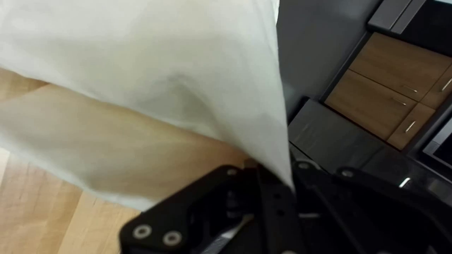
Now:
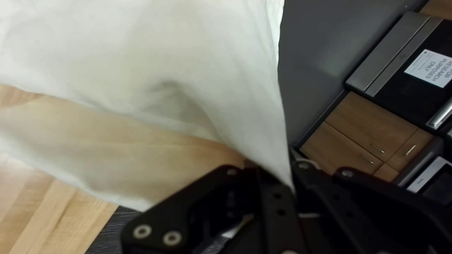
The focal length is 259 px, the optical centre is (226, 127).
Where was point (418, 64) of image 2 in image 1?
out of view
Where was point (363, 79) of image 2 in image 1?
[388, 17]
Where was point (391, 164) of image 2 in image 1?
[426, 102]
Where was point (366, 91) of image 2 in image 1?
[391, 29]
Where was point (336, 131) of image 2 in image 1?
[362, 77]
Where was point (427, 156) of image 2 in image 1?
out of view
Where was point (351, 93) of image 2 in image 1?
[375, 34]
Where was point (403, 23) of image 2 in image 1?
out of view
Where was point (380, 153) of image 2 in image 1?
[413, 93]
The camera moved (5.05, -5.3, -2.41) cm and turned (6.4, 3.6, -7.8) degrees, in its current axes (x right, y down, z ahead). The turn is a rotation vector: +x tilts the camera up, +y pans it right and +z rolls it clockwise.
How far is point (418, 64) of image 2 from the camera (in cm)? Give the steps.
Same point in image 1: out of view, so can't triangulate
Depth by eye ≈ 185.8 cm
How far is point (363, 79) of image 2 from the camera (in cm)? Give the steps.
Same point in image 1: (388, 17)
Lens distortion: small
With the camera's turn undone = (388, 17) rotated by (-6.4, -3.6, 7.8) degrees = (372, 73)
Parallax in x = 372 − 363 = 9 px, too small to triangulate
Depth by eye ≈ 206.1 cm
